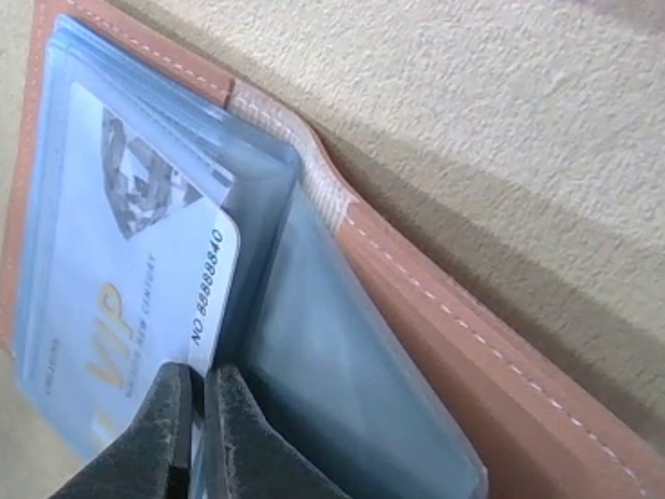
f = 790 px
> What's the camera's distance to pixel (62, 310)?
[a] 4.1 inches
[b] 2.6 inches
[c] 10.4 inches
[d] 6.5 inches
d
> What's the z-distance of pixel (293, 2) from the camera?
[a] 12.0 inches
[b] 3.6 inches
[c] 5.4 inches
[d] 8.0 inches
c
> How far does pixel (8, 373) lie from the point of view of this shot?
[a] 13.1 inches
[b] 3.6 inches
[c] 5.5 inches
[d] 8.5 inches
d
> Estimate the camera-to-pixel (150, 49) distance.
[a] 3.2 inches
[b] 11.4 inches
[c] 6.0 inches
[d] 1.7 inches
c
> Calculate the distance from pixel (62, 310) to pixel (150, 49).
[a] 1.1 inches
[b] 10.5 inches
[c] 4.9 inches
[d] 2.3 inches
d
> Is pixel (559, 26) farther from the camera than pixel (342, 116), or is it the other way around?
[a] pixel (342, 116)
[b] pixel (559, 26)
a
